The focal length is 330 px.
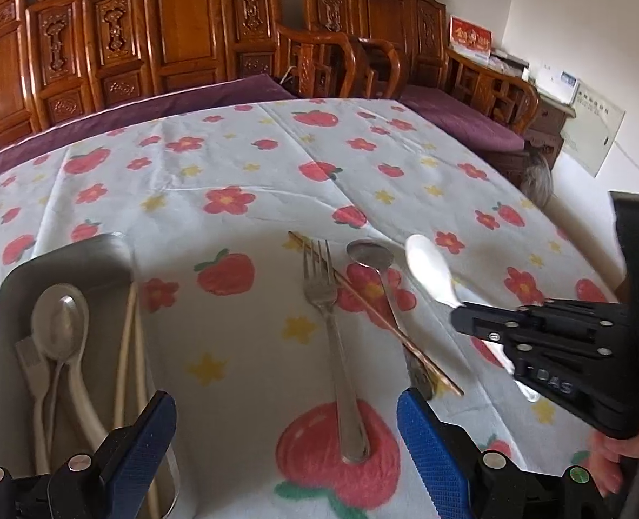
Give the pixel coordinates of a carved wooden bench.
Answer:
[180,31]

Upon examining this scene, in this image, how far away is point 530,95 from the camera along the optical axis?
962mm

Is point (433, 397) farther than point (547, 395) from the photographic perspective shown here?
Yes

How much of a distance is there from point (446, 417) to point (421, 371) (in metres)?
0.039

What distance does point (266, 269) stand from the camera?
10.99 inches

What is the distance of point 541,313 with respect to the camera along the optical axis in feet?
0.604

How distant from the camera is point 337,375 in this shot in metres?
0.217

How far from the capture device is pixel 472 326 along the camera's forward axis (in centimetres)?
19.9

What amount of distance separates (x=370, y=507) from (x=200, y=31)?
129.9 centimetres

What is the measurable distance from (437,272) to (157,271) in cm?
22.6

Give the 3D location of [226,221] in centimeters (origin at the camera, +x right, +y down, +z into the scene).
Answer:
(-9.0, -3.8, 31.8)

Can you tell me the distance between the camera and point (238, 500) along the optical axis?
149 millimetres

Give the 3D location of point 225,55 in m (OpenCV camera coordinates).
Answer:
(-0.311, -0.748, 0.999)

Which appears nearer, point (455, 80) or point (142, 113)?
point (142, 113)

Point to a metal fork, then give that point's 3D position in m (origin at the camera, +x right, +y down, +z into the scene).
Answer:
[334,328], at (0.012, 0.051, 0.245)

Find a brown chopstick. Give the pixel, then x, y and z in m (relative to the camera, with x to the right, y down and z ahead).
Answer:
(375, 312), at (0.045, 0.041, 0.260)

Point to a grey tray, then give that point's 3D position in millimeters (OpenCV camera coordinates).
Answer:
(7,328), at (-228, 41, 159)

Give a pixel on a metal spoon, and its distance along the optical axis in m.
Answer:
(60, 320), 0.189 m

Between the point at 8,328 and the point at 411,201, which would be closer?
the point at 8,328

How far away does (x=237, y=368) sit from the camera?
0.694 ft

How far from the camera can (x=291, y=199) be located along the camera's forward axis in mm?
356
